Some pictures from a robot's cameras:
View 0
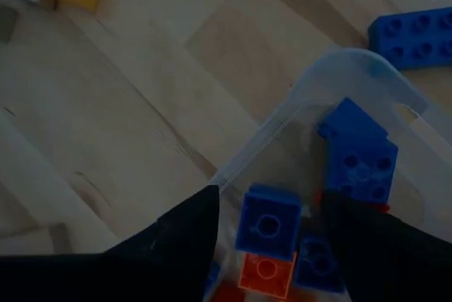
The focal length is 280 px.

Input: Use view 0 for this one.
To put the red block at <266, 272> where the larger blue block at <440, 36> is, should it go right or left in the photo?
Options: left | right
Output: right
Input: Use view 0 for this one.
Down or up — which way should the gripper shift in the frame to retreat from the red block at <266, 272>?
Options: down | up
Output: up
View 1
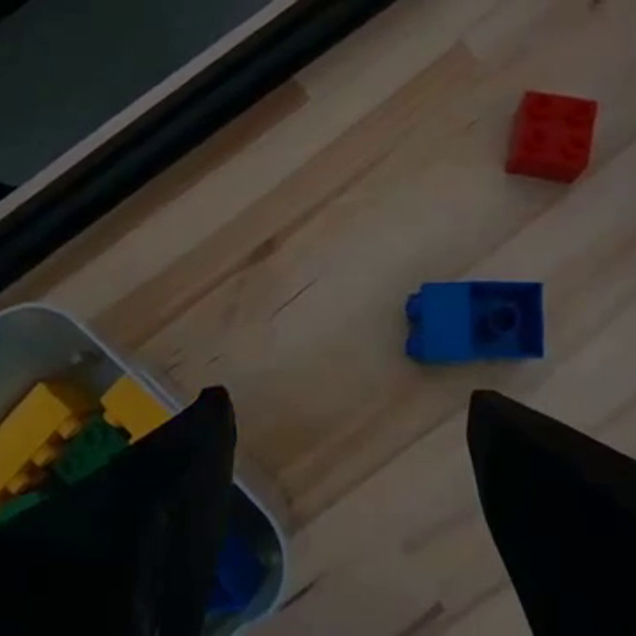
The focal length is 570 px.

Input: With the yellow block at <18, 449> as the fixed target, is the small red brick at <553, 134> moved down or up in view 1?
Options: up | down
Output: down
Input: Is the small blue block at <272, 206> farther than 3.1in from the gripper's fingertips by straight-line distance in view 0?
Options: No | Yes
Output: No
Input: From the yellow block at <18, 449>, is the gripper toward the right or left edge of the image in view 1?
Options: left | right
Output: right
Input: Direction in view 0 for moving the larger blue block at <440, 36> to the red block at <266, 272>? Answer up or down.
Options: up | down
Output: down
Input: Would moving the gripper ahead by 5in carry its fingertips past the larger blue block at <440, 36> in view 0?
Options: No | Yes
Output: Yes
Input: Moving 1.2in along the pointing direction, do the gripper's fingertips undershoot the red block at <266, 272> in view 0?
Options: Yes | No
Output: Yes
